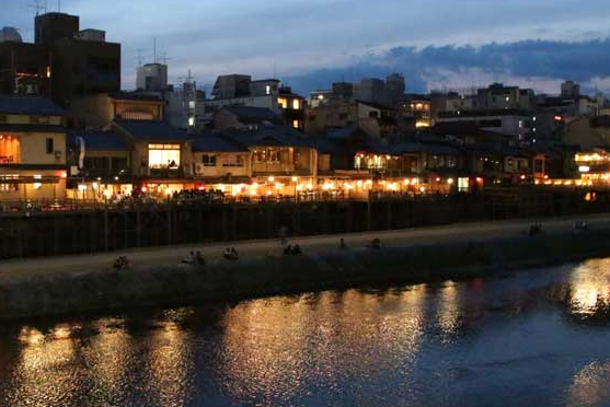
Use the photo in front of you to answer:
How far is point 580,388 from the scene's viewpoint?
25.8 metres

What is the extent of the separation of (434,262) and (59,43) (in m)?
41.6

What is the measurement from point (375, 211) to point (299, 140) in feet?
37.4

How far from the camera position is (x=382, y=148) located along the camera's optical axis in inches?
3083

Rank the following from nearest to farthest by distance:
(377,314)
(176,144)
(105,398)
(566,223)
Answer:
(105,398) < (377,314) < (176,144) < (566,223)

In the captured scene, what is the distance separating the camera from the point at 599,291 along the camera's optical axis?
4563 centimetres

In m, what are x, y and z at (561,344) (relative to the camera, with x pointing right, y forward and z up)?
(10.21, 32.33, -5.62)

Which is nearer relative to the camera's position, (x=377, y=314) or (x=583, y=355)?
(x=583, y=355)

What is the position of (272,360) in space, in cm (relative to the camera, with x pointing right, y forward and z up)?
(-119, 2889, -567)

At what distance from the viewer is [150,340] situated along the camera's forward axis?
31.5 meters

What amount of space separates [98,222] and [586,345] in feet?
91.7

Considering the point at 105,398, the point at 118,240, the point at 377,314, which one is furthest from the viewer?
the point at 118,240

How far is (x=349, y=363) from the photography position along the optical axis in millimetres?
28662

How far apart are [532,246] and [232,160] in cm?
2414

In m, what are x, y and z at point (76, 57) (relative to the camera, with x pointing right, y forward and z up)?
(-20.84, 72.80, 13.31)

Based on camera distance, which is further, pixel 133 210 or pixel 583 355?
pixel 133 210

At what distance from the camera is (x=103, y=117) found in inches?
2704

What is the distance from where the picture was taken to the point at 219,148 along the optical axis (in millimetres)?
64096

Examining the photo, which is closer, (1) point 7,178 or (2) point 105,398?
(2) point 105,398

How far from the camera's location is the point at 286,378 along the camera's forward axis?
1056 inches

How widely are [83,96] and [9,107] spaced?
20417mm

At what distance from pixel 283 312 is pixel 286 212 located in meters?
20.3

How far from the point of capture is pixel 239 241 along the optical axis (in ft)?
177
